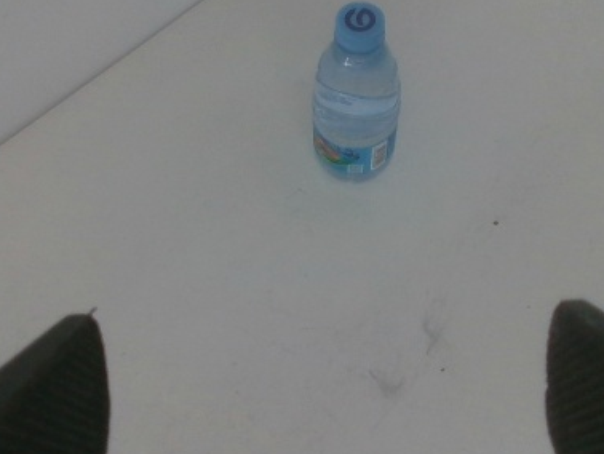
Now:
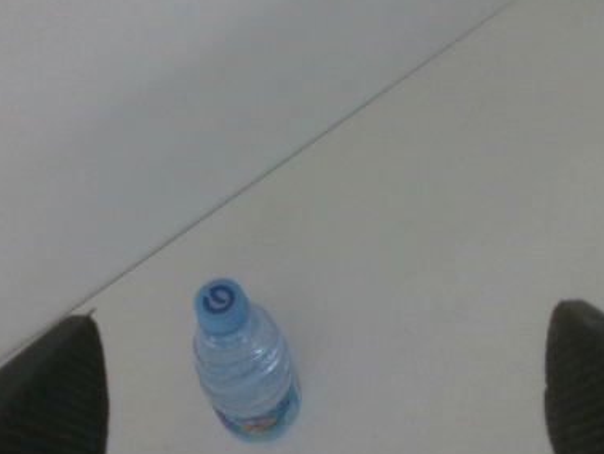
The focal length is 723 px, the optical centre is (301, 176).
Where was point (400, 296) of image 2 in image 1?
[293, 157]
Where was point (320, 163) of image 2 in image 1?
[210, 23]
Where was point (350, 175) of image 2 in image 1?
[242, 35]
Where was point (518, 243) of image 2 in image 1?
[410, 101]
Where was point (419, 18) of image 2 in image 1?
out of view
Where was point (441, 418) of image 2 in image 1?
[333, 271]
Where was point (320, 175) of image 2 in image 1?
[210, 35]
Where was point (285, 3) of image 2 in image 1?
out of view
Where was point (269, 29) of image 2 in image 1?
out of view
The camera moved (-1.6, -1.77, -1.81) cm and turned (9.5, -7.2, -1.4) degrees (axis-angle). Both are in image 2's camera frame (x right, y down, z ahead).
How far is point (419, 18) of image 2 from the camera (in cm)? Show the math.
Same point in image 1: out of view, so can't triangulate
Depth by eye ~ 73.9 cm
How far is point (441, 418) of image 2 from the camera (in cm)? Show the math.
Same point in image 1: (333, 271)
Lens distortion: small
Without the rotation = (333, 271) rotated by (-9.5, 7.2, 1.4) degrees = (424, 401)
Parallax in x = 424 - 441 = -17 px
Pixels from centre = 424 - 301 = 123 px
Depth = (focal length * move right - pixels from centre * move ahead) / parallax = (723 * (-1.6) - 123 * (-1.81)) / (-17) = (-1156.8 - (-222.63)) / (-17) = -934.17 / (-17) = 55.0 cm
